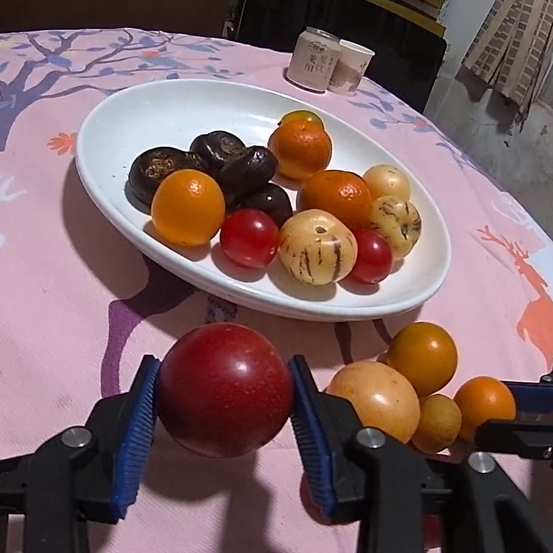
### Which side of the frame, right or left, holds the white plate seen at <140, 118>?
left

### If you cut the picture in two and binned the half with the part of the white plate seen at <140, 118>, which half, left or right, did you bin?
left

### Which statement about distance from the camera is true: the large red round fruit seen at <222, 385> is nearer or the dark wrinkled fruit seen at <219, 145> is nearer?
the large red round fruit is nearer

### Which of the dark wrinkled fruit seen at <219, 145> or the large red round fruit seen at <222, 385> survives longer if the picture is cropped downward from its top?
the large red round fruit

